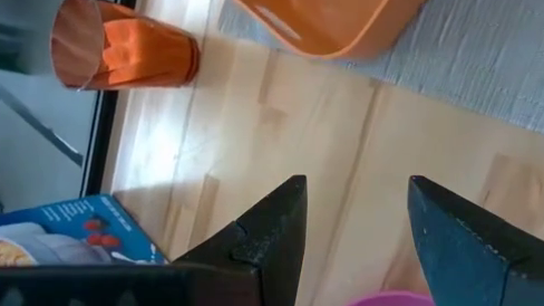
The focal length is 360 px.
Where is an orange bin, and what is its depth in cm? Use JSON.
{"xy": [117, 50], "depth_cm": 32.2}
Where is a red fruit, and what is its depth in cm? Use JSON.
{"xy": [110, 241], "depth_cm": 41.7}
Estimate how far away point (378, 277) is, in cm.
30.1
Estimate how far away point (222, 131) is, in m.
0.38
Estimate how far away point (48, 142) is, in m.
2.19
